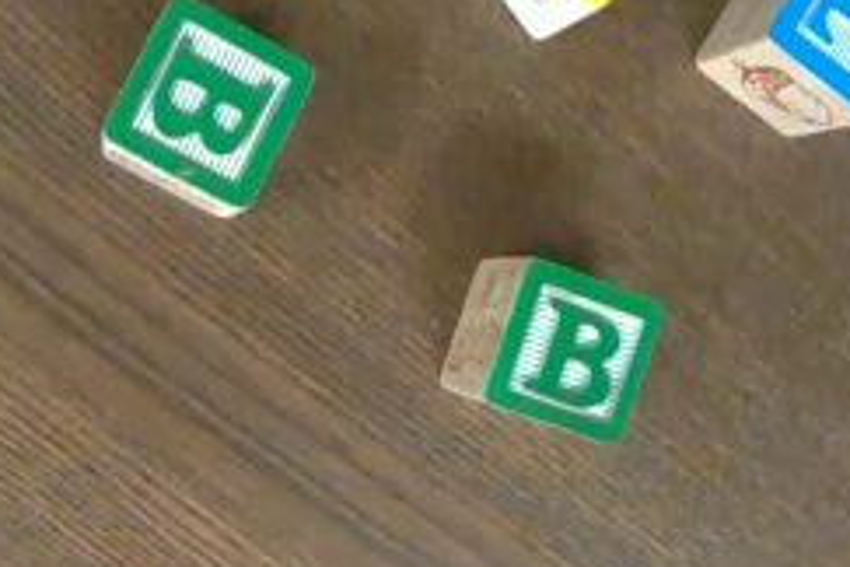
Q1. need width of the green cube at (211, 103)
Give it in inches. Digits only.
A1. 1.2

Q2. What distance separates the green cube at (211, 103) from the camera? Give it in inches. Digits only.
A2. 8.1

